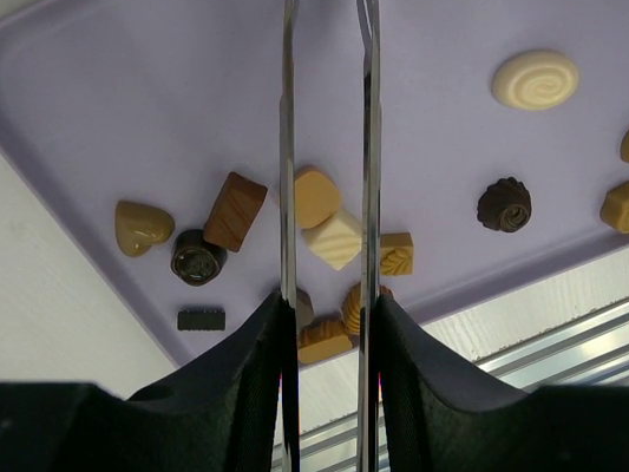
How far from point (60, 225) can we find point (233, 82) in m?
0.11

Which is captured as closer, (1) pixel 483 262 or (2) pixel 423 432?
(2) pixel 423 432

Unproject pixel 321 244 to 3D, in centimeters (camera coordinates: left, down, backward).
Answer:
(-0.4, 0.5, -23.8)

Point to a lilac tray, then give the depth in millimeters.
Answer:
[432,142], 229 millimeters

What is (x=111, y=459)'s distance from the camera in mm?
36

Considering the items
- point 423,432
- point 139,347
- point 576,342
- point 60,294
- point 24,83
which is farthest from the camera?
point 576,342

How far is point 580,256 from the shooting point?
264 mm

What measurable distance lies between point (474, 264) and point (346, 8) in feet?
0.51

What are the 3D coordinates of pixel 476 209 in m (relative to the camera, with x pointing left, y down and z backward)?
(-0.089, -0.015, -0.249)

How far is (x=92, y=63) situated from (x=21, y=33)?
1.10 inches

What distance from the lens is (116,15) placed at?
0.20 metres

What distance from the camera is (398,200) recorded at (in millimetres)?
244

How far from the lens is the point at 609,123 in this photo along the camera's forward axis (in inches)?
9.04

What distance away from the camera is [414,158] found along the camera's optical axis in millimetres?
233

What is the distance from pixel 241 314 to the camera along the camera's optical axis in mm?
274

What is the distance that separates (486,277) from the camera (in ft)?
0.90

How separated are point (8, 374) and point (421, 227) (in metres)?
0.26

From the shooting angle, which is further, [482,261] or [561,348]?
[561,348]
